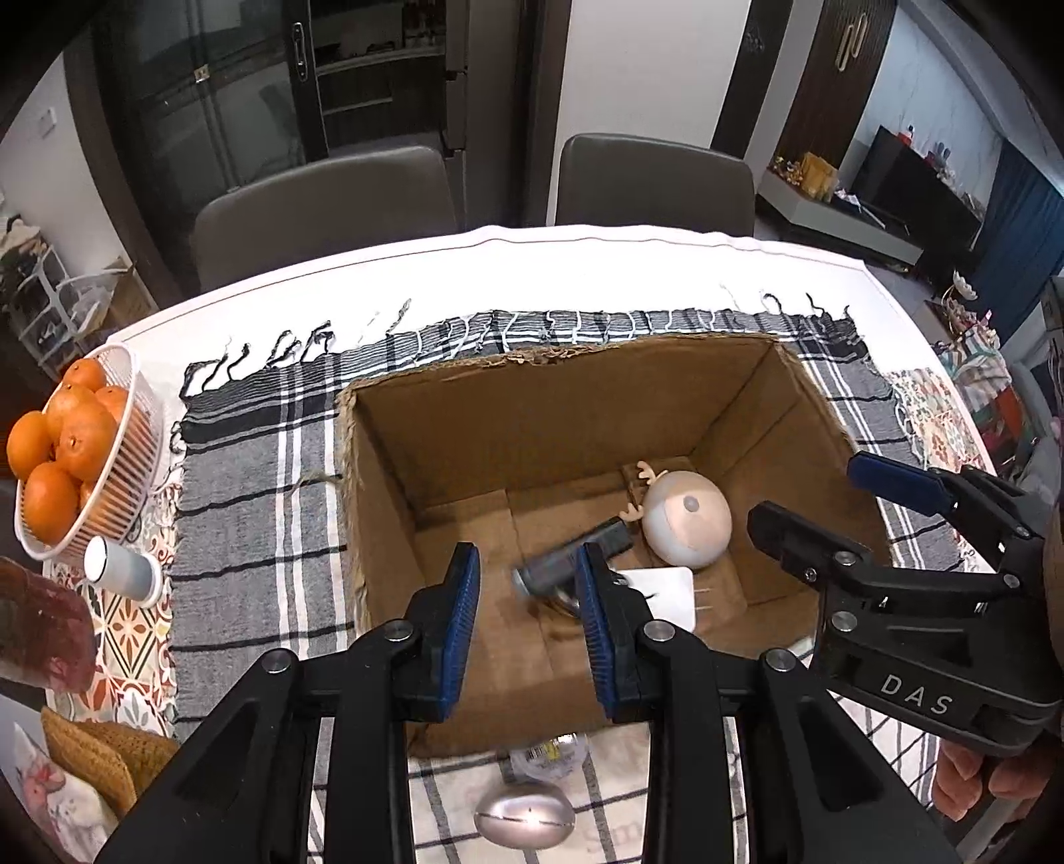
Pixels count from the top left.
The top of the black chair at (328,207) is 100 mm above the table.
